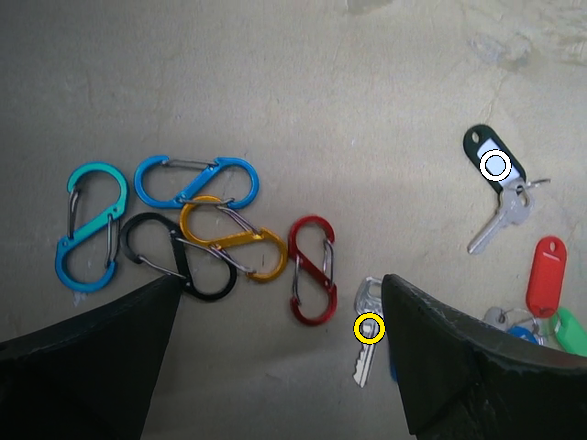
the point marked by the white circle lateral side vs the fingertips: right
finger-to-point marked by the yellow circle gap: 5.9 cm
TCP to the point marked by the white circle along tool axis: 7.6 cm
